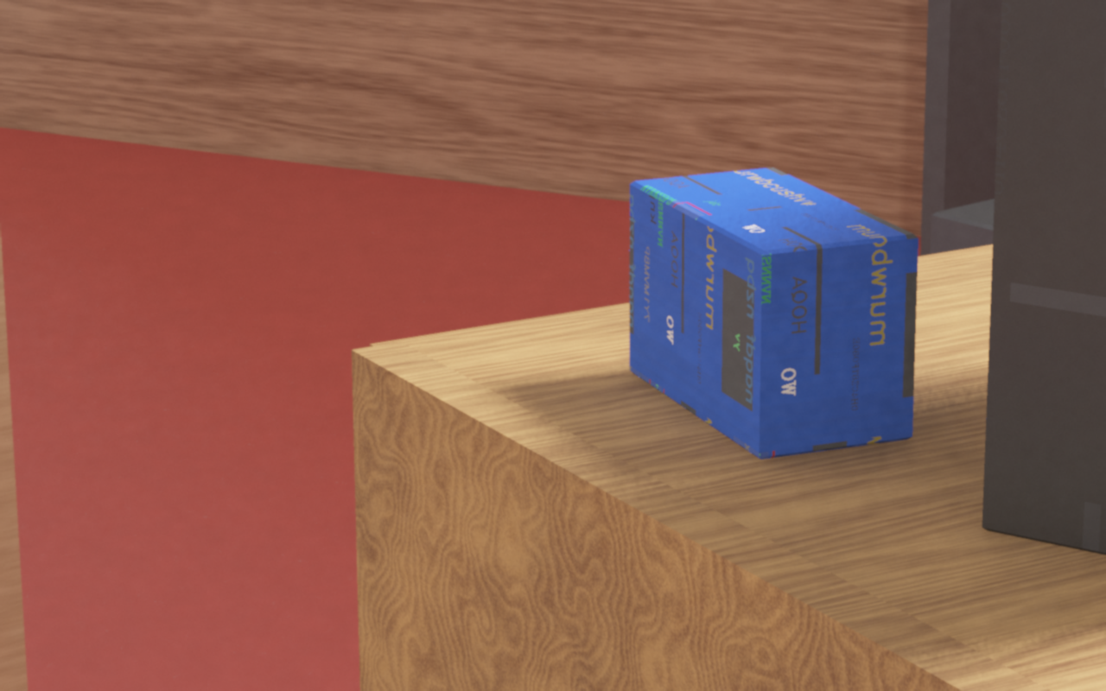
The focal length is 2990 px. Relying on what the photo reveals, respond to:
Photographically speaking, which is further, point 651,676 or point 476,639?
point 476,639

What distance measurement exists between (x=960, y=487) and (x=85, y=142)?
497.5cm

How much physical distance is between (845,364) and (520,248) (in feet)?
13.453

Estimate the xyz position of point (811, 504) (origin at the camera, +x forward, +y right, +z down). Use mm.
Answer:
(607, 53, 32)

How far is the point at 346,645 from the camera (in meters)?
3.141

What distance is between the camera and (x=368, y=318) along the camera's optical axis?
4.347m

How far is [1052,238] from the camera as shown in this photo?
567 mm

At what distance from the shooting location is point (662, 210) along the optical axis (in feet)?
2.189

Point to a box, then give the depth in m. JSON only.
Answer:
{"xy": [773, 311], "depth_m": 0.625}

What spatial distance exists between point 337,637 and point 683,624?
8.508 ft

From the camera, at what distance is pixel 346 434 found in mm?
3828

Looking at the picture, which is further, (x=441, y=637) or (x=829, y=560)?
(x=441, y=637)

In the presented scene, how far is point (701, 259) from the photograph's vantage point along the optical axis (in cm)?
65.0

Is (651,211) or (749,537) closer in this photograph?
(749,537)

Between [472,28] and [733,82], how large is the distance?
1.609 feet

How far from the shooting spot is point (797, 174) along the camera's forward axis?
15.969 ft

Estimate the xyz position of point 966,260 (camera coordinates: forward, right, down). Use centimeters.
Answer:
(79.3, 11.0, -2.3)

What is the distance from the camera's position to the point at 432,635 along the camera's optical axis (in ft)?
2.287
